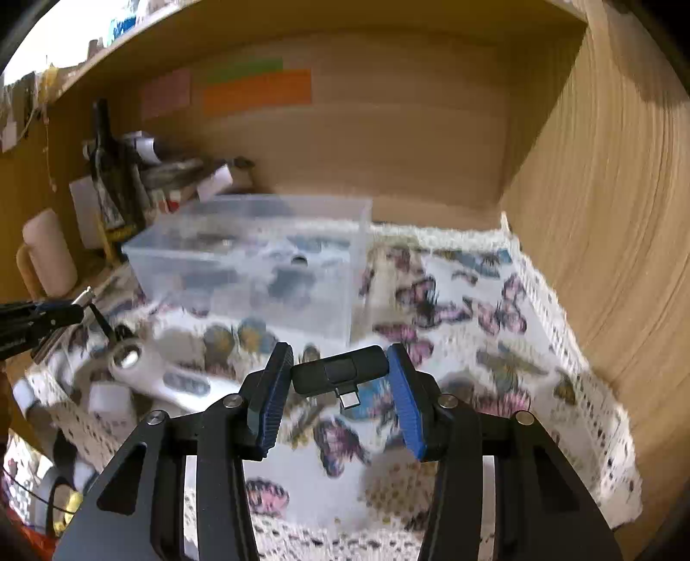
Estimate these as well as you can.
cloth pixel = (496, 345)
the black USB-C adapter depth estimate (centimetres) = 11.1
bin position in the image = (259, 268)
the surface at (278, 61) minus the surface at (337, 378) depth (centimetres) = 19.6
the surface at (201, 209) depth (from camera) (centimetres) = 35.3
